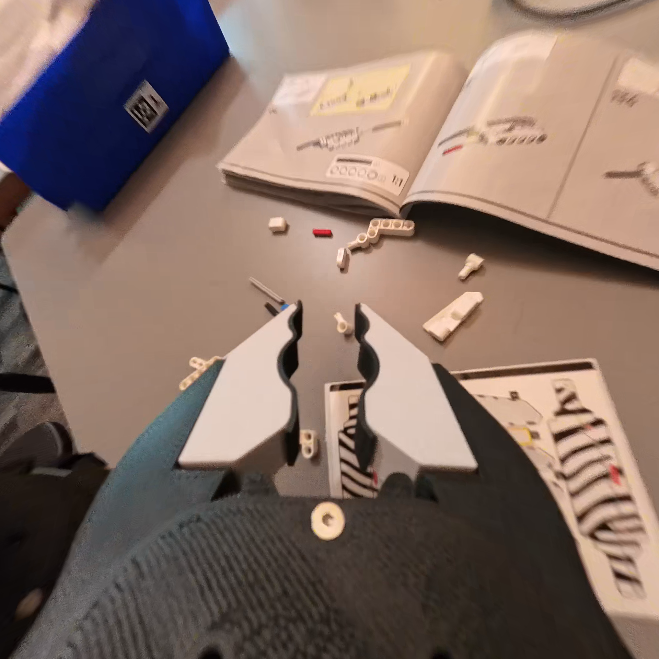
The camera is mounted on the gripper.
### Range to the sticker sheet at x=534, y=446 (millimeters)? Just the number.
138

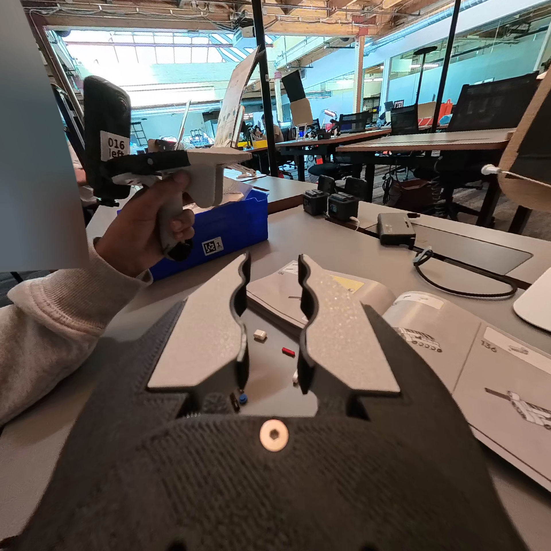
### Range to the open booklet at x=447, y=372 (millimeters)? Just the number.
194

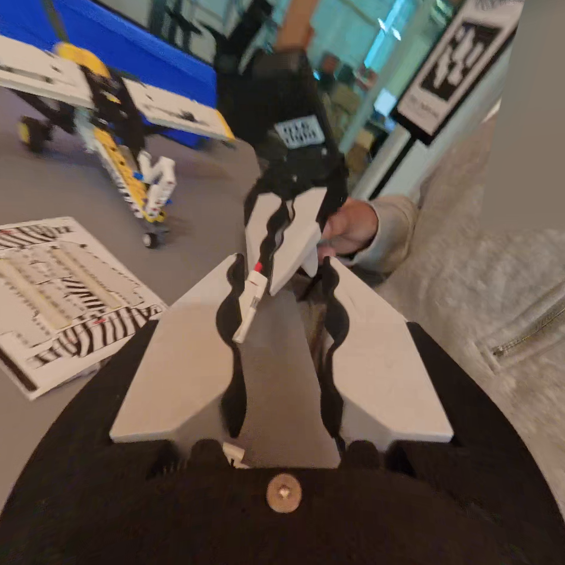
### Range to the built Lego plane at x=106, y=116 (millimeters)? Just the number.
277

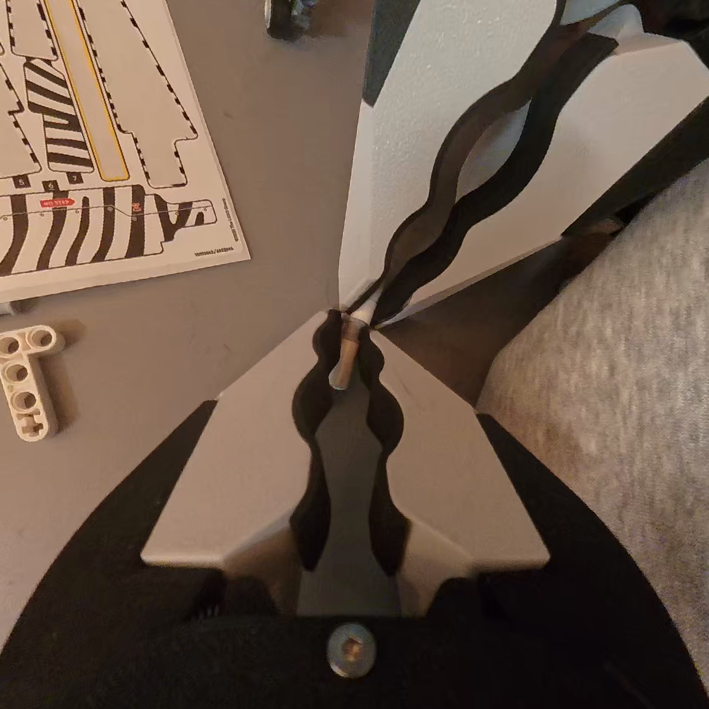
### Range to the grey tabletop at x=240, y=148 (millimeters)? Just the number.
154

